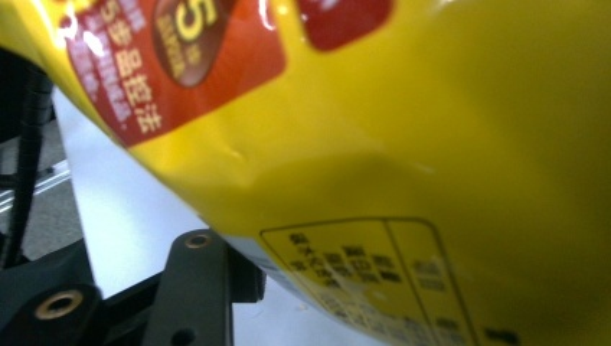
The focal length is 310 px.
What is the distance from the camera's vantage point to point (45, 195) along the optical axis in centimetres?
105.1

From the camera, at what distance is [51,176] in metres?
1.067

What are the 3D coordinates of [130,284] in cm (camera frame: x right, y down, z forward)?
(-8.0, 5.1, 14.3)

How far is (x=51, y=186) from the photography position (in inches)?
41.68

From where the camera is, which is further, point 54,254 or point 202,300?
point 54,254

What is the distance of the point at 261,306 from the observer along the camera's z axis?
5.10 inches

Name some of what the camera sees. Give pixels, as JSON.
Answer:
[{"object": "yellow plastic food pouch", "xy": [402, 130]}]

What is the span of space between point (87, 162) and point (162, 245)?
84 millimetres

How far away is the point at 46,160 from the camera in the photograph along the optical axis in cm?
110.4

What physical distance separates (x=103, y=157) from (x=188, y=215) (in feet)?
0.251

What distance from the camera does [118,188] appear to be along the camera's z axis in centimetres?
17.4

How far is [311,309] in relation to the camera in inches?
4.99

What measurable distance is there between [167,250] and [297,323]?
0.072m

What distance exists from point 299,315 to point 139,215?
98 mm

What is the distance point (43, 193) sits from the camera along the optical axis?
3.458ft

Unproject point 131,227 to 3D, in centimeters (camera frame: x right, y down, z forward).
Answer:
(-8.9, 2.8, 16.0)

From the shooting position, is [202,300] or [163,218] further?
[163,218]
